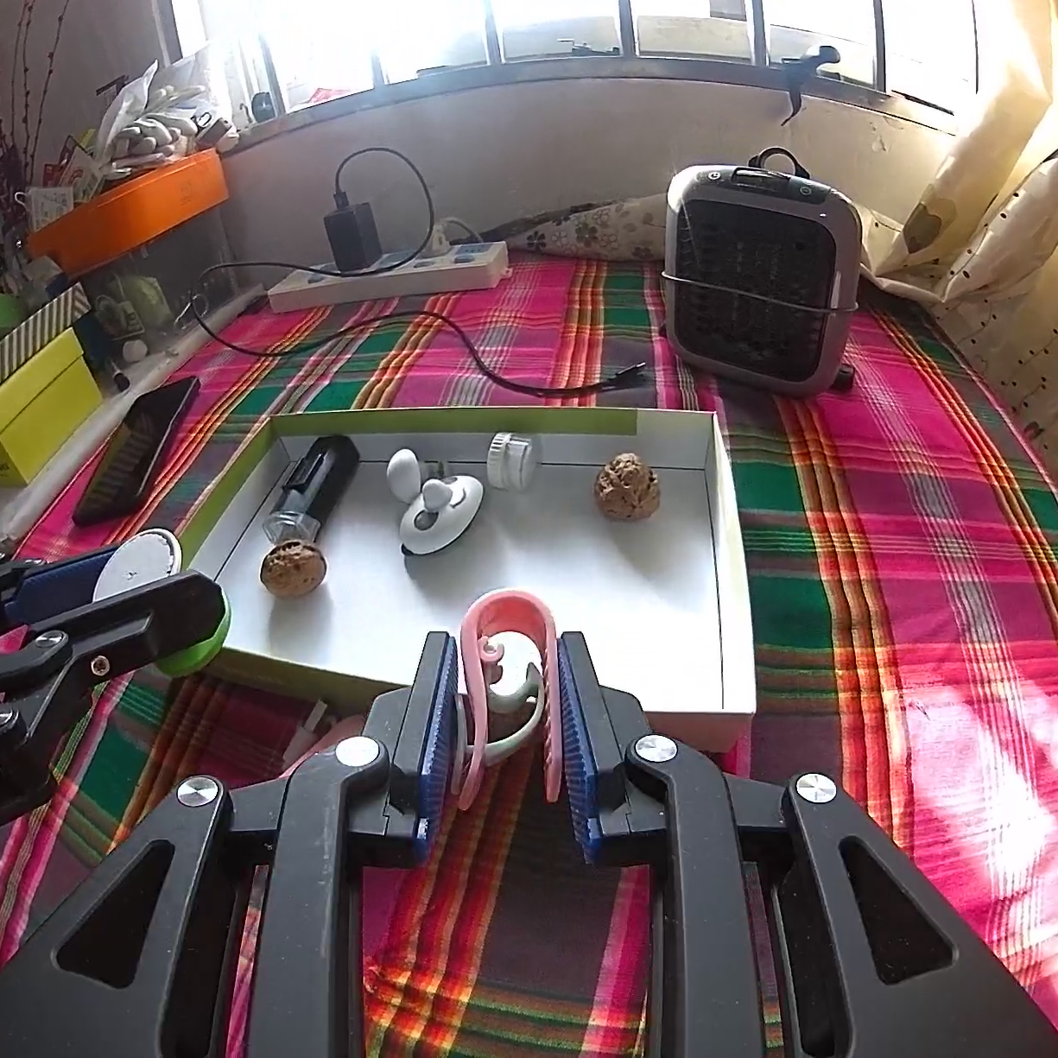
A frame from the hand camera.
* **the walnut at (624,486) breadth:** 27mm
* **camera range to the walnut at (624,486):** 216mm
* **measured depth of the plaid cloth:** 155mm
